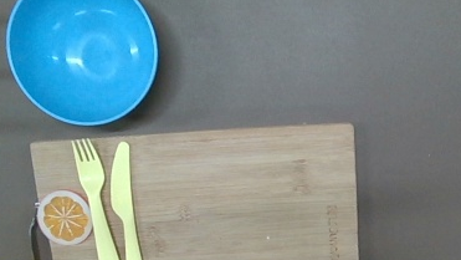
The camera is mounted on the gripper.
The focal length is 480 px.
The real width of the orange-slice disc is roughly five centimetres.
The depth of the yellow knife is forty-nine centimetres.
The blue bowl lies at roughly forty-six centimetres from the camera.
